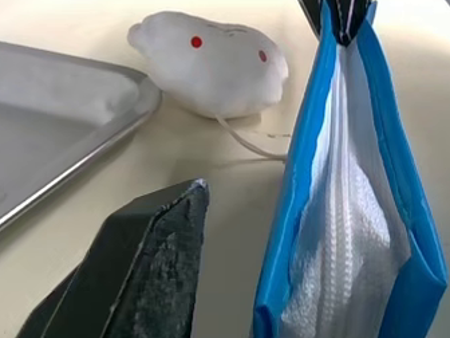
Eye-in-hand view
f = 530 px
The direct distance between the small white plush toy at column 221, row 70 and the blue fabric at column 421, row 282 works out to 7.5 inches.
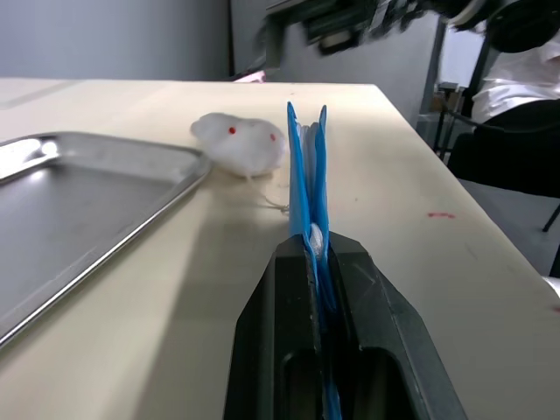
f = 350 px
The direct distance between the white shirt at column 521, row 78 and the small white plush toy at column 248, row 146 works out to 45.4 inches.
